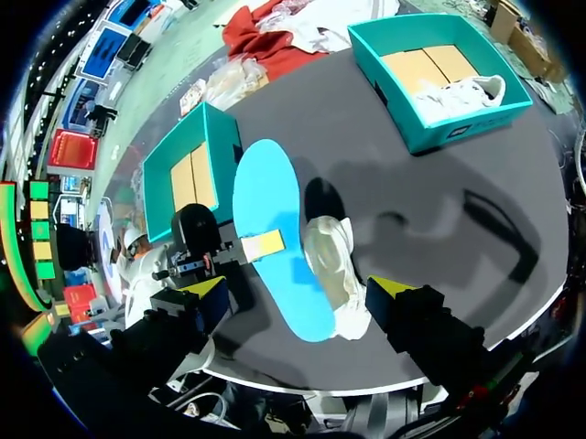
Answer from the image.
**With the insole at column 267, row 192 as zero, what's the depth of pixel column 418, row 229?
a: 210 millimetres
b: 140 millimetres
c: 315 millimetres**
b: 140 millimetres

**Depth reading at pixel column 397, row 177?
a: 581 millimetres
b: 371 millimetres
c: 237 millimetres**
b: 371 millimetres

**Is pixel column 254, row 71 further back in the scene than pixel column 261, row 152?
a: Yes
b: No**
a: Yes

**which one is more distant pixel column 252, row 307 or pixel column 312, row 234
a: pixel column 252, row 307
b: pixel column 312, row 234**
a: pixel column 252, row 307

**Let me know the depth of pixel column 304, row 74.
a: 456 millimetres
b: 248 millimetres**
a: 456 millimetres

